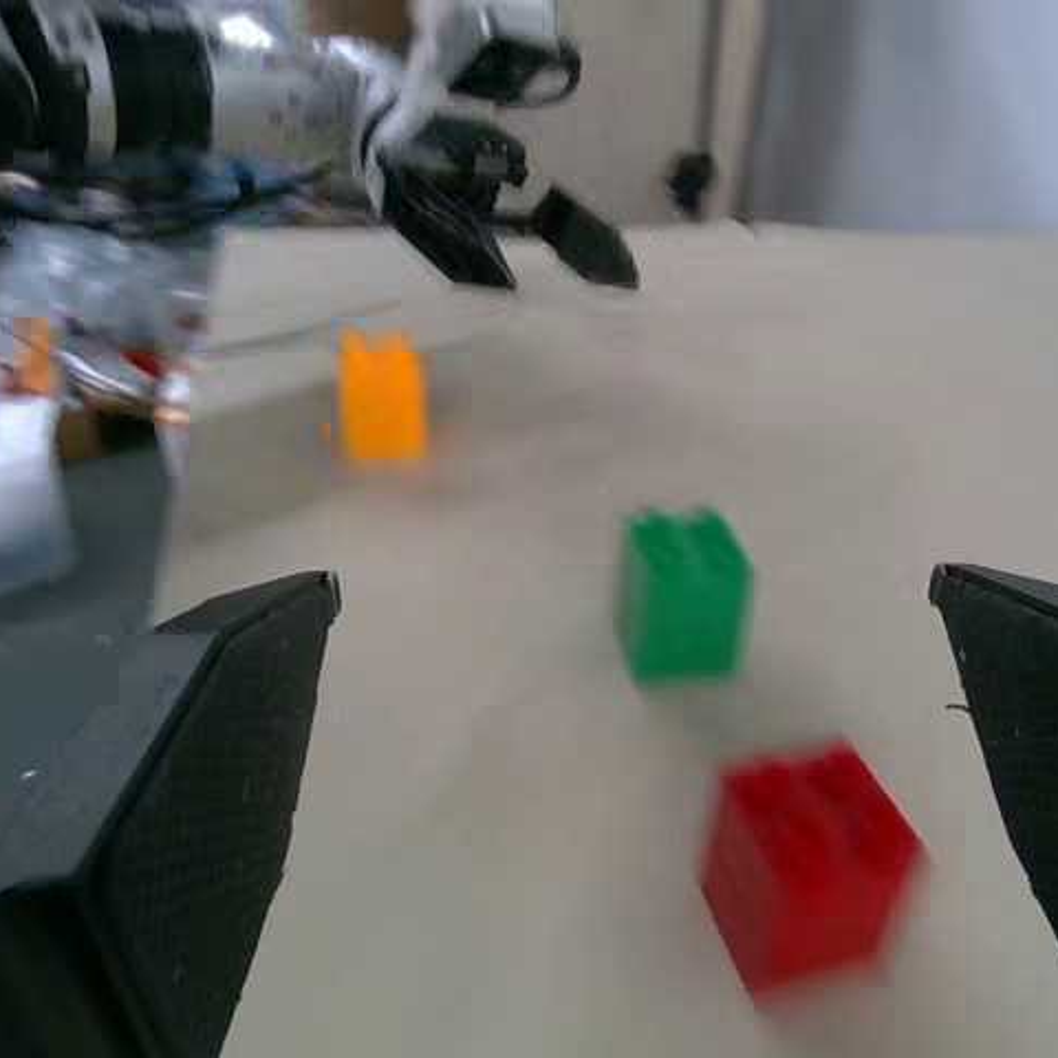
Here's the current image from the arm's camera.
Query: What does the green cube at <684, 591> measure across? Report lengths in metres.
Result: 0.037
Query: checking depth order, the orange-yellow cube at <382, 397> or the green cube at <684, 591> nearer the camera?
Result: green cube
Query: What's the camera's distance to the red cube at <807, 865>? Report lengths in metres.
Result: 0.159
